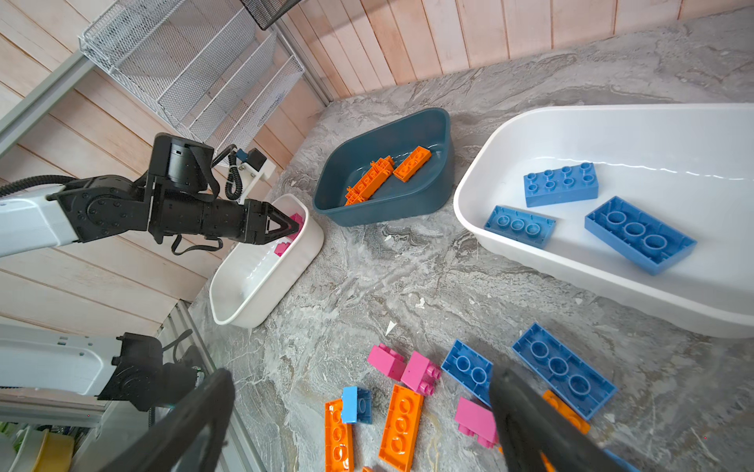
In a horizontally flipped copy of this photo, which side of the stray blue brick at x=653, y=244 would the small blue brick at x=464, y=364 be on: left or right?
right
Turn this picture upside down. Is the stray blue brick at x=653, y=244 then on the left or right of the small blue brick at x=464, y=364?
left
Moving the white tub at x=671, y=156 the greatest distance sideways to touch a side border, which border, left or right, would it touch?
left
